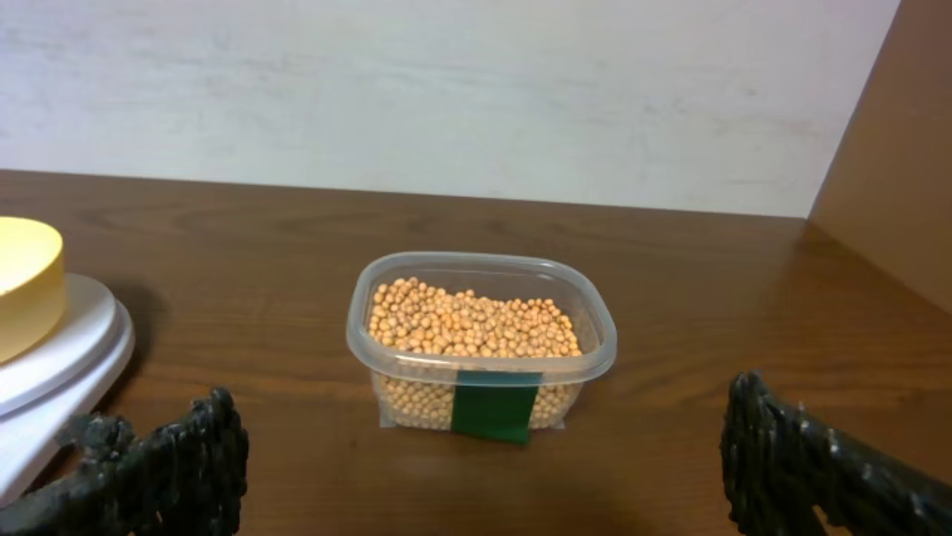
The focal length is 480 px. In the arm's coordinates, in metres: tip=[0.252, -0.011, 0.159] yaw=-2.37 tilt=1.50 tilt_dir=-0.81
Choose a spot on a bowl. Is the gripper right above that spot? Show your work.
Bowl: pixel (23, 283)
Spot straight below the gripper: below the picture
Gap right in the picture ≈ -0.234 m
Gap up in the picture ≈ 0.152 m
Picture right, in the arm's axes = (cos(yaw), sin(yaw)) = (cos(-2.37), sin(-2.37)) = (-0.717, -0.697)
Picture up, in the arm's axes = (-sin(yaw), cos(yaw)) = (0.697, -0.717)
Move = gap right · picture right + gap up · picture up = -0.234 · (-0.717, -0.697) + 0.152 · (0.697, -0.717) = (0.274, 0.054) m
New position = tip + move = (0.252, -0.011) + (0.274, 0.054) = (0.526, 0.043) m
Length of the move = √(0.274² + 0.054²) = 0.279 m
Lined up (within 0.02 m)? 0.279 ≥ 0.02, so no
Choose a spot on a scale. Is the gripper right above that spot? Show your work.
Scale: pixel (61, 358)
Spot straight below the gripper: below the picture
Gap right in the picture ≈ -0.226 m
Gap up in the picture ≈ 0.149 m
Picture right, in the arm's axes = (cos(yaw), sin(yaw)) = (cos(-2.37), sin(-2.37)) = (-0.717, -0.697)
Picture up, in the arm's axes = (-sin(yaw), cos(yaw)) = (0.697, -0.717)
Move = gap right · picture right + gap up · picture up = -0.226 · (-0.717, -0.697) + 0.149 · (0.697, -0.717) = (0.266, 0.051) m
New position = tip + move = (0.252, -0.011) + (0.266, 0.051) = (0.518, 0.040) m
Length of the move = √(0.266² + 0.051²) = 0.271 m
Lined up (within 0.02 m)? 0.271 ≥ 0.02, so no
